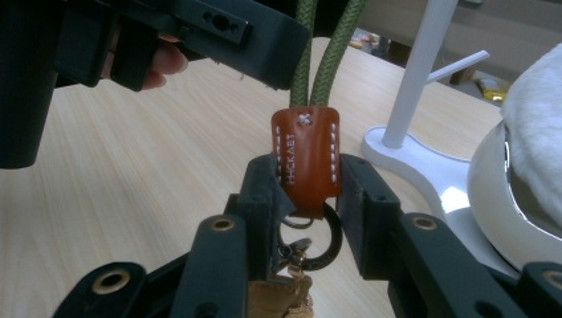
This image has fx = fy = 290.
> So that the arms' paths don't cross, which object should the right-hand arm in the image handle, the brown leather tag located at <305, 126> or the white fur?
the white fur
> If a robot told to pick up whichever of the brown leather tag located at <305, 126> or the white fur is on the left grabbed the wrong one, which did it grab?
the white fur
> If they were matching objects, which would take up fewer pixels in this wrist-camera shot, the white fur or the brown leather tag located at <305, 126>?
the white fur
